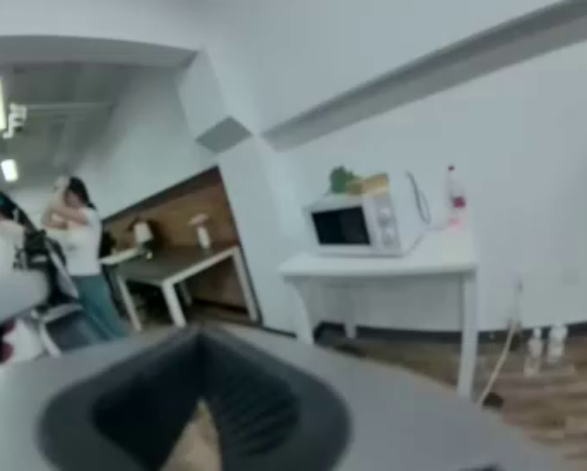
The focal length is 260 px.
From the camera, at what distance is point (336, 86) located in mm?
1196

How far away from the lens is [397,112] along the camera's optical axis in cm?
124.7

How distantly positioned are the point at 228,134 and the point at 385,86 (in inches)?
37.42

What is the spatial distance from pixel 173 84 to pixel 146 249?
169.2cm

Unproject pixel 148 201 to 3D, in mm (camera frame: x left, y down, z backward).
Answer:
(1815, -414, -2855)

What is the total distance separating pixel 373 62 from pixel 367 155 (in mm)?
479

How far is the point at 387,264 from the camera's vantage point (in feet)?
3.186

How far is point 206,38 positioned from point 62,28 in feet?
2.973

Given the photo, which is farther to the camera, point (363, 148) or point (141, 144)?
point (141, 144)

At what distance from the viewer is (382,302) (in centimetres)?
165.6

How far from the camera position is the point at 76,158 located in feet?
12.936

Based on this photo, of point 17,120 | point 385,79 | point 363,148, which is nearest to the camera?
point 385,79

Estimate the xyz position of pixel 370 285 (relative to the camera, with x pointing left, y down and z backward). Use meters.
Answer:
(-0.479, 0.305, -1.665)

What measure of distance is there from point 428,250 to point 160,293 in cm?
310.4

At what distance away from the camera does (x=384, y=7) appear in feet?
3.083

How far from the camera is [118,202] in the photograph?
123.19 inches

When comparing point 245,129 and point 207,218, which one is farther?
point 207,218

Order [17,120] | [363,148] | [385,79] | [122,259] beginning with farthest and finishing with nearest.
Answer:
[122,259]
[17,120]
[363,148]
[385,79]

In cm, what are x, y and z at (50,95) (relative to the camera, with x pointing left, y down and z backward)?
(309.3, -187.2, -203.2)

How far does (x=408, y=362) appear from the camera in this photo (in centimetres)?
145.9

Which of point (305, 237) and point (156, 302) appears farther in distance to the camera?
point (156, 302)

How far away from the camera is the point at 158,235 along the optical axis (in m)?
2.984

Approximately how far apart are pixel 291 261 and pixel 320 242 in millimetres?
176
